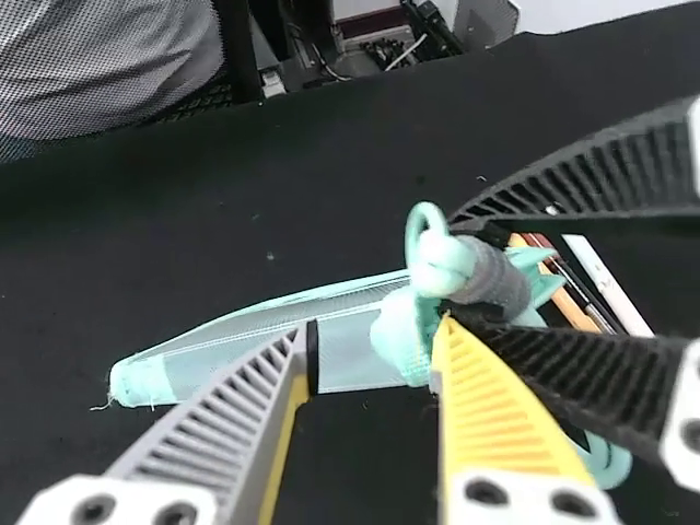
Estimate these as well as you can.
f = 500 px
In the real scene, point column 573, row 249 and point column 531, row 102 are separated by 6.3 inches, point to point.
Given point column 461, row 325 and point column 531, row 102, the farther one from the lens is point column 531, row 102.
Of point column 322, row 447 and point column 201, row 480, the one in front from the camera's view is point column 201, row 480.
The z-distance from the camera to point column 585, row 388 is 3.9 inches.
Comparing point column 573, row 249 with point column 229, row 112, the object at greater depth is point column 229, row 112.
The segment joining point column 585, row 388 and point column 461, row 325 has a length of 1.4 inches.
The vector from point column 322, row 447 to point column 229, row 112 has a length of 12.4 inches.
